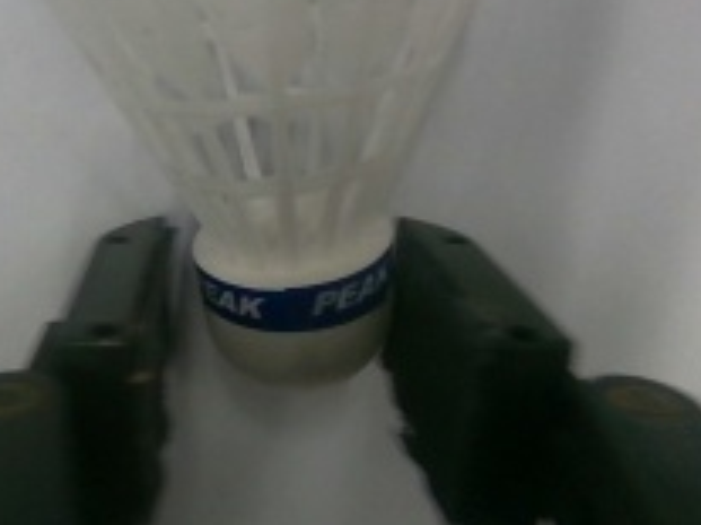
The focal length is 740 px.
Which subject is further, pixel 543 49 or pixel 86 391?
pixel 543 49

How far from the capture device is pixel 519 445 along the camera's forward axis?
3.00 inches

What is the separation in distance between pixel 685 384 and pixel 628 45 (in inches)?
2.31

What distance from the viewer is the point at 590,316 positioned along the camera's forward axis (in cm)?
13.0

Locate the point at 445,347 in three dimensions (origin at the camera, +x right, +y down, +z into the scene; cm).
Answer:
(0.9, 0.9, 7.9)

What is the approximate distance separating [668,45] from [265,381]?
0.084 metres

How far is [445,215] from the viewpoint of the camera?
4.65 inches

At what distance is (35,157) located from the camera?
9.7cm

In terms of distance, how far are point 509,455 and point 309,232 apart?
1.15 inches

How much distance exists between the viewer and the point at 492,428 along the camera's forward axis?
2.95 inches

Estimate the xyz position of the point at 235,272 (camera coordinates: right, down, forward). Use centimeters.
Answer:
(-1.2, 0.1, 7.6)

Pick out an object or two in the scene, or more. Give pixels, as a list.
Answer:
- white shuttlecock (286, 93)

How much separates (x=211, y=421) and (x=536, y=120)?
0.224 feet

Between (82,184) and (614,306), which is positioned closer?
(82,184)

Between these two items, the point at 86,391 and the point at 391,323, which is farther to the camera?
the point at 391,323

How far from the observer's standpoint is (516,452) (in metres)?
0.077

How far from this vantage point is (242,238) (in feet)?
0.251

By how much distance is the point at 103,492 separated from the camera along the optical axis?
6.8 centimetres
